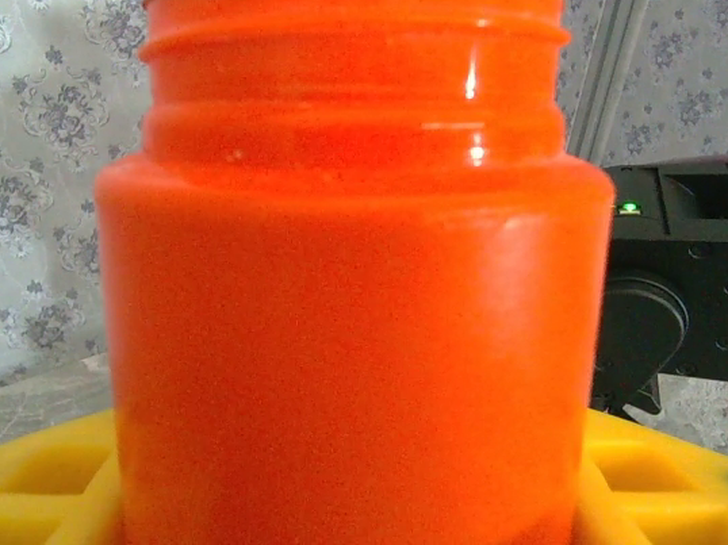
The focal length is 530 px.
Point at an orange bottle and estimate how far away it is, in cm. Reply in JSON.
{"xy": [353, 248], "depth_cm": 4.4}
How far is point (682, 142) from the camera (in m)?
0.730
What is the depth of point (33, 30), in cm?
38.7
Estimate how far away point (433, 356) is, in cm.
4.7
